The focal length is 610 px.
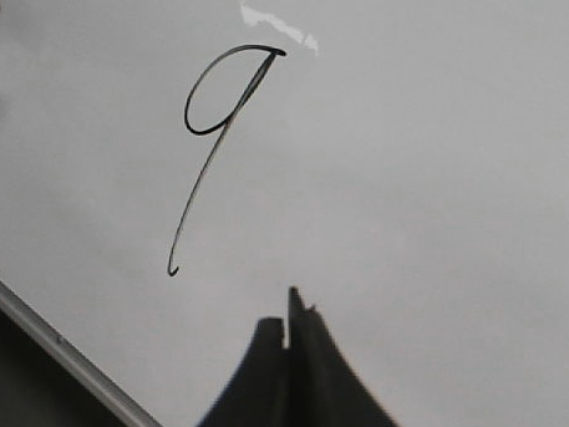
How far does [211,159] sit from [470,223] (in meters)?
0.176

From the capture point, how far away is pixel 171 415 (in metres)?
0.431

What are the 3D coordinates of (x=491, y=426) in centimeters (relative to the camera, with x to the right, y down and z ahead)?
(11.0, 11.3, 33.2)

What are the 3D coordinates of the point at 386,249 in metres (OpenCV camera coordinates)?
(0.059, 0.021, 0.358)

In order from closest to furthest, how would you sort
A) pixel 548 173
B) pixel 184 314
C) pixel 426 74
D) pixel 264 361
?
pixel 264 361
pixel 548 173
pixel 426 74
pixel 184 314

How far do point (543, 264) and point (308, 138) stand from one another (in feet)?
0.502

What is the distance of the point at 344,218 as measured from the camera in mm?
371

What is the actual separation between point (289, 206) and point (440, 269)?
0.333 feet

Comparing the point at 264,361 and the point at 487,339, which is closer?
the point at 264,361

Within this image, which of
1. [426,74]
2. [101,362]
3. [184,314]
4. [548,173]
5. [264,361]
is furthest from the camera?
[101,362]

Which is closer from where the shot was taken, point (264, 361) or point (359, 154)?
point (264, 361)

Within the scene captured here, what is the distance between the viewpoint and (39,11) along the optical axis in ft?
1.591

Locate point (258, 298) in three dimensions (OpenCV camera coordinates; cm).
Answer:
(-1.7, 5.5, 39.9)

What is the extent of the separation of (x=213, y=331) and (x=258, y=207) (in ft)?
0.296

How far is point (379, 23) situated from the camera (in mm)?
361

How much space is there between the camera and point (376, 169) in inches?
14.22

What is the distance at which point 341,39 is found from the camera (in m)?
0.372

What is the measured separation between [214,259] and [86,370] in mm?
143

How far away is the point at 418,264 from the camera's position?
349 millimetres

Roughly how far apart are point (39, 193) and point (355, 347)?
0.283 meters

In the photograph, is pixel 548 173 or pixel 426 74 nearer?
pixel 548 173

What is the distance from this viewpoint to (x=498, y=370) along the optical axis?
1.082 ft

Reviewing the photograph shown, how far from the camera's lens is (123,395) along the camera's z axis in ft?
1.499
